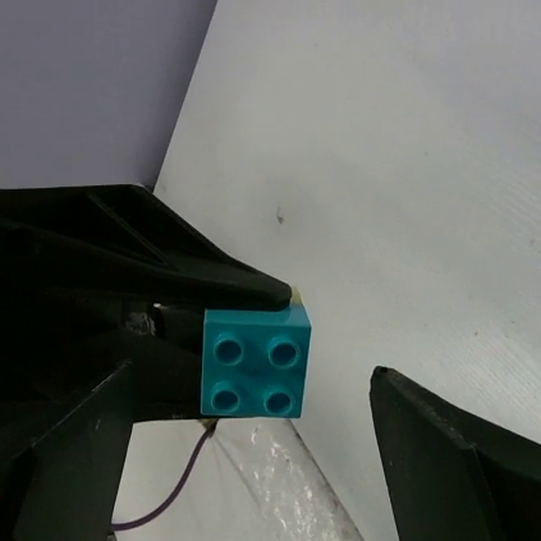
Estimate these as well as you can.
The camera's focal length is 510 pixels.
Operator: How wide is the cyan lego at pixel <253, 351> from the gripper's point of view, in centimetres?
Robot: 3.1 centimetres
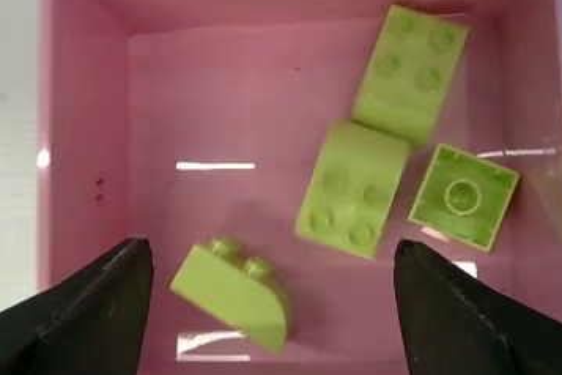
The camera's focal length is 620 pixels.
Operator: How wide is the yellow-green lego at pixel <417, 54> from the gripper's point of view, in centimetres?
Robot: 3.1 centimetres
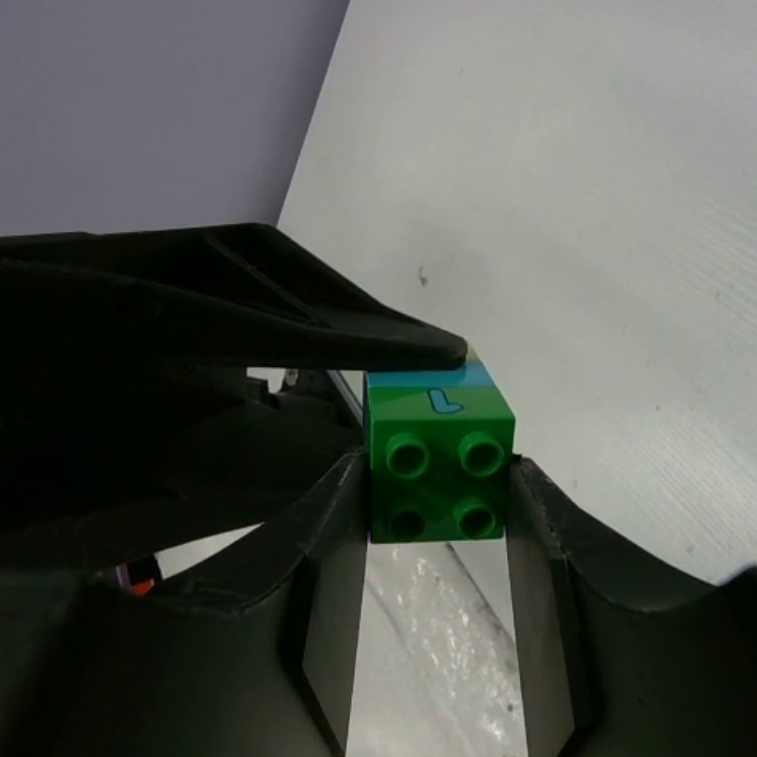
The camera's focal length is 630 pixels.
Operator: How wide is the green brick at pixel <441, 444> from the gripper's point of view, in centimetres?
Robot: 3.0 centimetres
